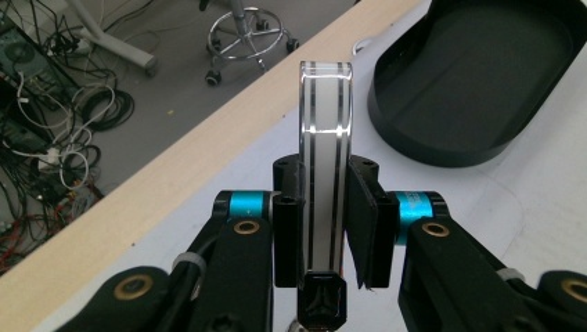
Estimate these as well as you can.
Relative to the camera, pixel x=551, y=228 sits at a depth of 24.9 cm.
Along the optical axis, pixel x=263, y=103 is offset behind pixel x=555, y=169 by 10.1 cm.
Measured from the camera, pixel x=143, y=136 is 118.6 cm away.
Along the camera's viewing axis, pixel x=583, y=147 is 28.4 cm out.
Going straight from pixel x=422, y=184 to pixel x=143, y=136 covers 116.2 cm.
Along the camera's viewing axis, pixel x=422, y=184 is 28.0 cm out.
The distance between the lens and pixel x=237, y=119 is 36.7 cm.
